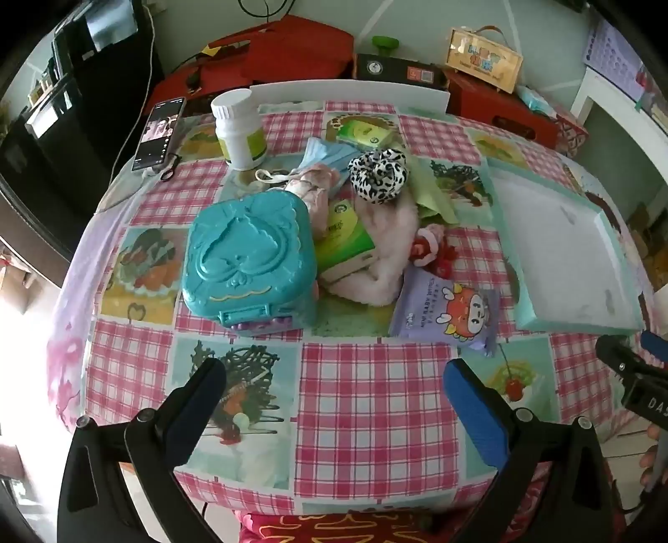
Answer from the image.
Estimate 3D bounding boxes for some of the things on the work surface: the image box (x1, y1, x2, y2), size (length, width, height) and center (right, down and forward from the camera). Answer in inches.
teal plastic box: [182, 190, 317, 336]; [3.1, 3.0, 3.3]; [-1.9, 0.2, 6.7] in
purple snack packet: [390, 264, 499, 356]; [3.7, 2.1, 0.9]; [3.7, 1.3, 7.5] in

